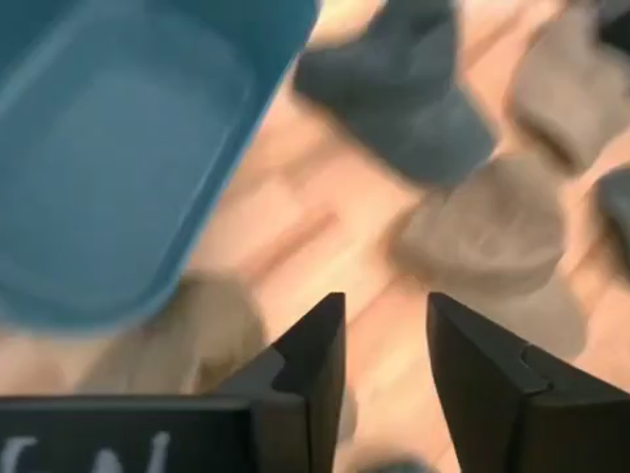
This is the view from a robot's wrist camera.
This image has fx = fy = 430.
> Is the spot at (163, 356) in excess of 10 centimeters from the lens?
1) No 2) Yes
2
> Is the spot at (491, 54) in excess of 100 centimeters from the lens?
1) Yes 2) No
2
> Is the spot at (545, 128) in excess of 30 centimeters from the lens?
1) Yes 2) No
1
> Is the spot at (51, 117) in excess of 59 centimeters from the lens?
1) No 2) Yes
1
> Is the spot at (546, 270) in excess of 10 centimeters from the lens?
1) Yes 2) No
1
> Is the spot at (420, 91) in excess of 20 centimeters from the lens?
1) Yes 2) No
1
